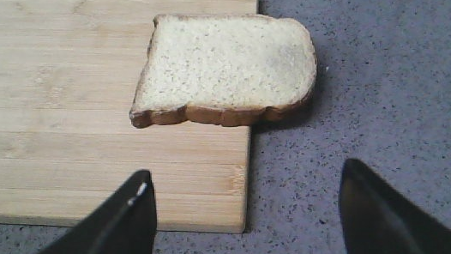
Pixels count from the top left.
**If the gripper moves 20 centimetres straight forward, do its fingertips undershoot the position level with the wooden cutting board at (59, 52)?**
yes

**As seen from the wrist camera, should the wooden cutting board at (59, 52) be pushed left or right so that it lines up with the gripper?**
right

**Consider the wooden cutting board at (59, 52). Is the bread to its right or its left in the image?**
right

